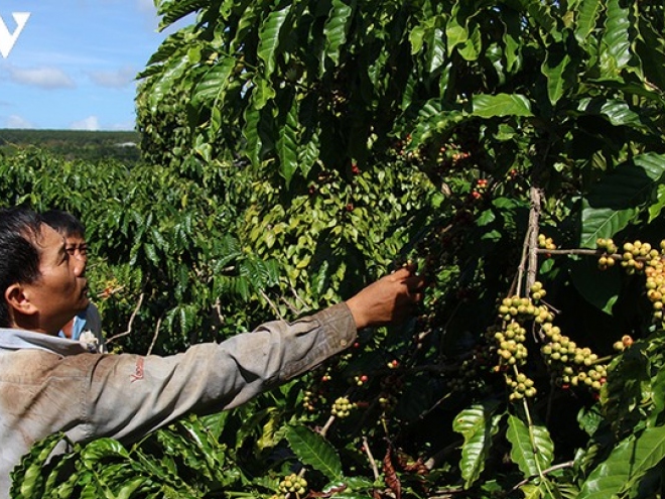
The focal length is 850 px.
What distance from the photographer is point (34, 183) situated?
6.34 meters

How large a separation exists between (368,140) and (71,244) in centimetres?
80

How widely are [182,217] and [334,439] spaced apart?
2.16m

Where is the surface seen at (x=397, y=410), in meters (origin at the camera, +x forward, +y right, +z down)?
(2.17, 0.17, 0.41)

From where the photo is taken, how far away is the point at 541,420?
82.5 inches

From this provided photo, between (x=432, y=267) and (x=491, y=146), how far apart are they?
32 centimetres

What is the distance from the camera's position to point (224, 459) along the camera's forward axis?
200cm

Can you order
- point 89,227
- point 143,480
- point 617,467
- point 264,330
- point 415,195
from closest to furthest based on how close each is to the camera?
point 617,467 → point 143,480 → point 264,330 → point 89,227 → point 415,195

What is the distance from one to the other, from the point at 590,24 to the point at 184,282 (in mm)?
2796

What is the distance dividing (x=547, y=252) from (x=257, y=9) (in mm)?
795

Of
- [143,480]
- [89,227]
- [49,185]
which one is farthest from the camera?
[49,185]

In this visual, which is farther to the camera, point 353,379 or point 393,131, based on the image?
point 353,379

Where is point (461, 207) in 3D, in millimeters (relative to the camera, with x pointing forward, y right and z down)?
(2130, 325, -106)

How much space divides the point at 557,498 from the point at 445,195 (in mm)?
898

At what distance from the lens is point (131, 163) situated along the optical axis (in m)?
17.4

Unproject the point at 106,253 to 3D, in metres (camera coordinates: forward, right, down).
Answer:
(4.22, -1.13, 0.02)

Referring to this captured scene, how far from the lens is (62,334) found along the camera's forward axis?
309 centimetres

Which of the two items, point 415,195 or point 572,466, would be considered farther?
point 415,195

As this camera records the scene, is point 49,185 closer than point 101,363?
No

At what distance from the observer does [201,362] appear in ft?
5.99

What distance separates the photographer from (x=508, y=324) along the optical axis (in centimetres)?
170

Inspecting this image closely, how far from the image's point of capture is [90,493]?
1.55 metres

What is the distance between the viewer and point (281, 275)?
15.3ft
